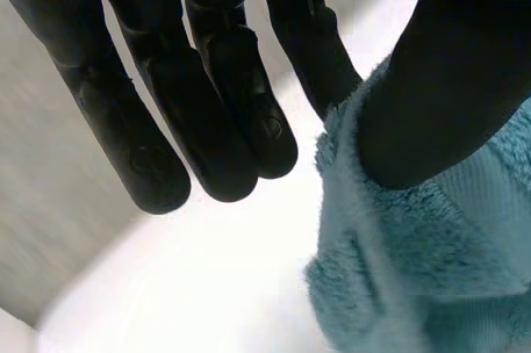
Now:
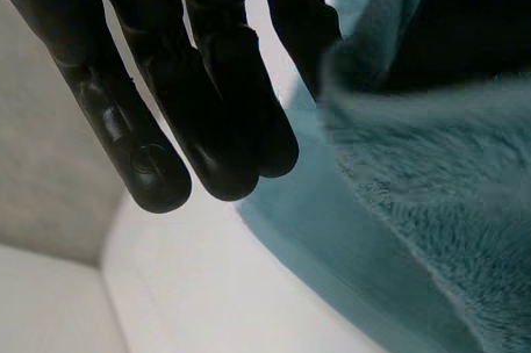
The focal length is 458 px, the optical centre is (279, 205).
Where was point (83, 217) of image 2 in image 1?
[42, 272]
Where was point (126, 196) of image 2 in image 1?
[92, 264]
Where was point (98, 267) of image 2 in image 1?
[34, 328]
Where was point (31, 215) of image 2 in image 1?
out of view
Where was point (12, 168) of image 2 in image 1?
out of view
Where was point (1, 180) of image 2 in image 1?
out of view
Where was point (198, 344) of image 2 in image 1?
out of view
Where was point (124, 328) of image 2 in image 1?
out of view
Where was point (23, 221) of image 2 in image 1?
out of view
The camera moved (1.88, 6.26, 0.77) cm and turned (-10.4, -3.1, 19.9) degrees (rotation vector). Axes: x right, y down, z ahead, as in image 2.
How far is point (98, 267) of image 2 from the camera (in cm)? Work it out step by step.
Same point in image 1: (34, 328)
Lens distortion: small
Without the rotation = (34, 328) rotated by (10.4, 3.1, -19.9) degrees = (113, 308)
Shift in y = 308 - 267 = 41 px
Pixels from centre = 308 - 205 = 103 px
Depth = (focal length * move down - pixels from centre * move ahead) / shift = (458 * 6.26 - 103 * 0.77) / 41 = (2867.08 - 79.31) / 41 = 2787.77 / 41 = 68.0 cm
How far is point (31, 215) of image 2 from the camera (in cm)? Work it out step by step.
Same point in image 1: out of view, so can't triangulate
Estimated depth: about 63.8 cm
